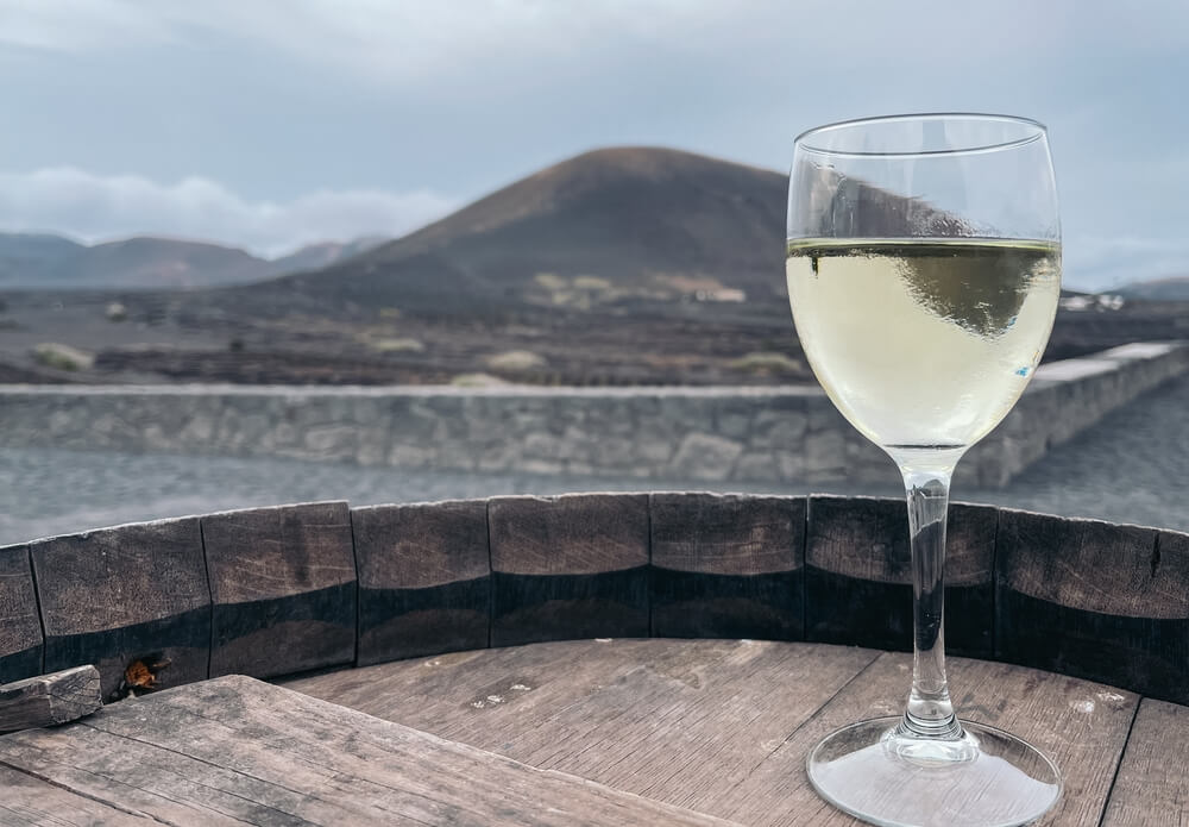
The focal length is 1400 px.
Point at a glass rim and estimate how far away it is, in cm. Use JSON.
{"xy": [922, 117], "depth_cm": 35.5}
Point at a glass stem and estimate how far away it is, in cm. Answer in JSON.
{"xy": [929, 602], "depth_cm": 36.7}
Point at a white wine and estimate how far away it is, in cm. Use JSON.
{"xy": [924, 331], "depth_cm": 34.9}
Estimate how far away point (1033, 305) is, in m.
0.353
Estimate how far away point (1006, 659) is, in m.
0.432
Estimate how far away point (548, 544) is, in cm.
46.0
